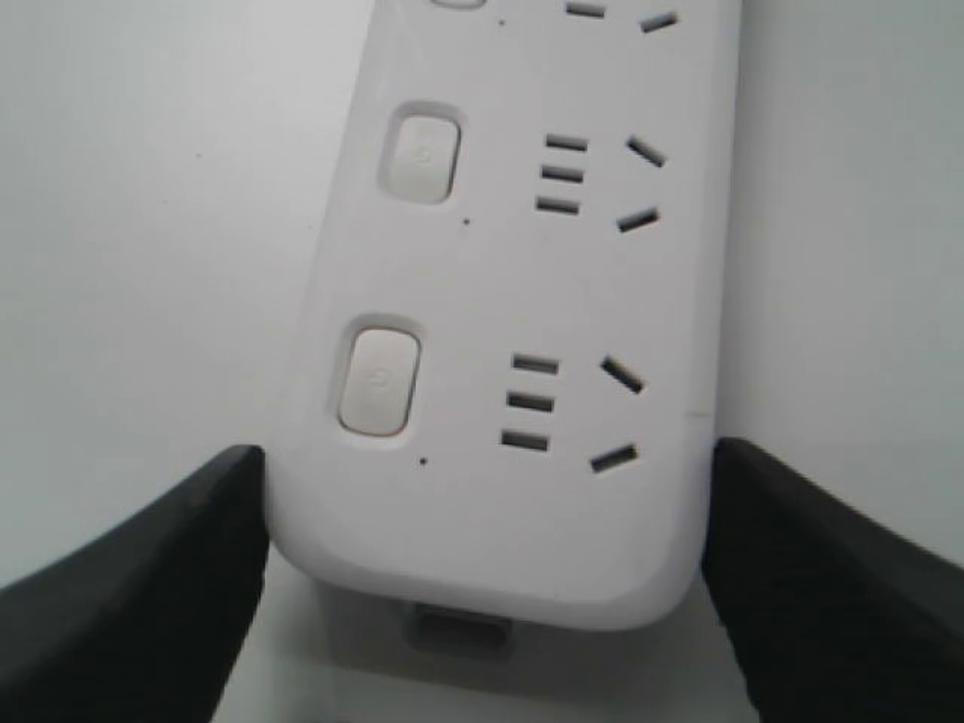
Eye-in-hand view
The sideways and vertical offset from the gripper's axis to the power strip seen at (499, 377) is 0.1 inches to the right and 0.9 inches up.
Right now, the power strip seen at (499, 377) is 0.9 inches from the gripper tips.
